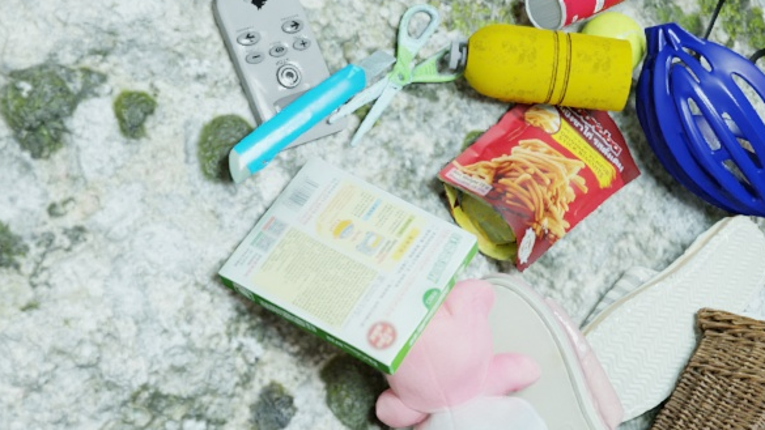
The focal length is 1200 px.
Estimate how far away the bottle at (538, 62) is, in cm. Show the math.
Edge pixels: (465, 56), (632, 76)
Real size across the view: about 15.6 cm
Size in pixels = sqrt((632 - 465)^2 + (76 - 56)^2) = 168 px
Depth = focal length * real size / size in pixels = 1200 * 15.6 / 168 = 111.4 cm
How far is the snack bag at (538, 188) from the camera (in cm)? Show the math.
Edge pixels: (467, 230), (608, 114)
Real size across the view: about 17.3 cm
Size in pixels = sqrt((608 - 467)^2 + (230 - 114)^2) = 183 px
Depth = focal length * real size / size in pixels = 1200 * 17.3 / 183 = 113.4 cm
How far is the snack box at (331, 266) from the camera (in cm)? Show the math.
Edge pixels: (264, 214), (436, 310)
Real size across the view: about 16.2 cm
Size in pixels = sqrt((436 - 264)^2 + (310 - 214)^2) = 197 px
Depth = focal length * real size / size in pixels = 1200 * 16.2 / 197 = 98.7 cm
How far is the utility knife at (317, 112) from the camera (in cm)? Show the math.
Edge pixels: (230, 174), (389, 51)
Real size across the view: about 17.2 cm
Size in pixels = sqrt((389 - 230)^2 + (174 - 51)^2) = 201 px
Depth = focal length * real size / size in pixels = 1200 * 17.2 / 201 = 102.7 cm
